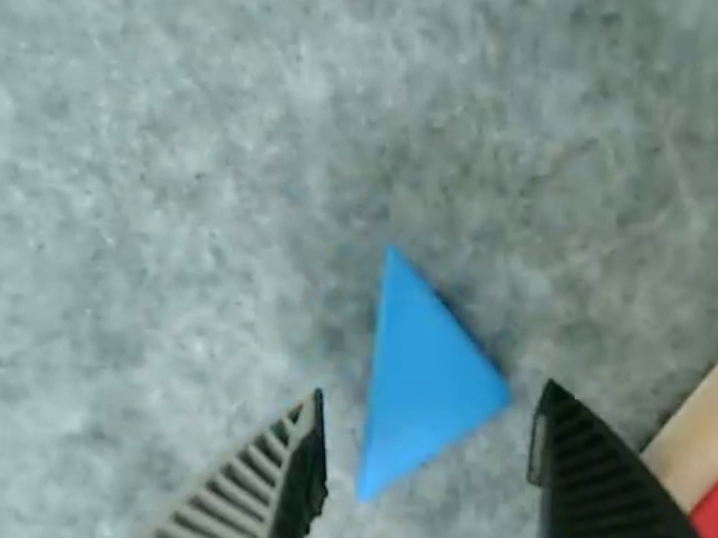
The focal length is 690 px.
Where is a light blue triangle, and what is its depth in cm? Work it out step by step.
Pixel: (426, 373)
Edge pixels: (370, 372), (506, 388)
Size in the image = sqrt((506 - 370)**2 + (388 - 372)**2) = 137 px
Physical size ~ 2.5 cm
Distance = focal length * physical size / size in the image = 690 * 2.5 / 137 = 12.6 cm
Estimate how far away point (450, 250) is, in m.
0.12
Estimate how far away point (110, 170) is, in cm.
11.3
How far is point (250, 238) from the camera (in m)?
0.12
